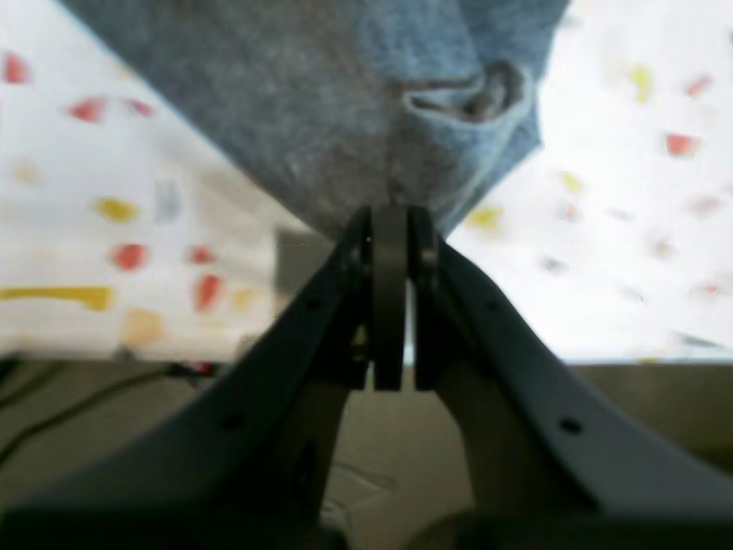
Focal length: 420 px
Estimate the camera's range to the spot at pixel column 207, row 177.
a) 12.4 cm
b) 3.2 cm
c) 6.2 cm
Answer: a
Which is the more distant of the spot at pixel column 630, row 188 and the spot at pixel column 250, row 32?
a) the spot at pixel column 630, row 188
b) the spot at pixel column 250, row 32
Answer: a
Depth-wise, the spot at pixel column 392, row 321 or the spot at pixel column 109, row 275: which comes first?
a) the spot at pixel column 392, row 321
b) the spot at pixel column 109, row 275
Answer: a
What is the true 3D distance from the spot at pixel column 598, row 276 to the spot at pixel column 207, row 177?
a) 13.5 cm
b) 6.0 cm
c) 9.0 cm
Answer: a
